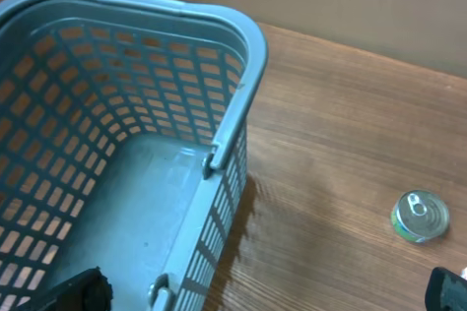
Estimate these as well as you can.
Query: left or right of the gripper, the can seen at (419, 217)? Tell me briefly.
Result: Relative to my fingers, the can seen at (419, 217) is on my right.
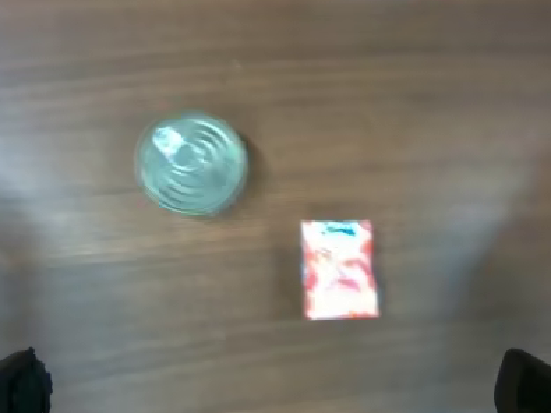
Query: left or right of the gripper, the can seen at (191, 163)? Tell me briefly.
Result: Relative to my fingers, the can seen at (191, 163) is on my left.
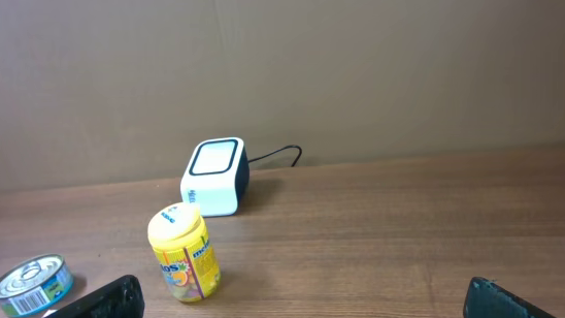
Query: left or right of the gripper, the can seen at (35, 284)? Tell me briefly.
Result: Relative to my fingers, the can seen at (35, 284) is on my left.
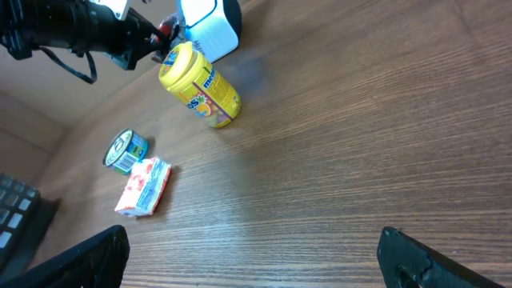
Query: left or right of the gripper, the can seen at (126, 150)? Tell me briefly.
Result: Relative to my fingers, the can seen at (126, 150) is on my left.
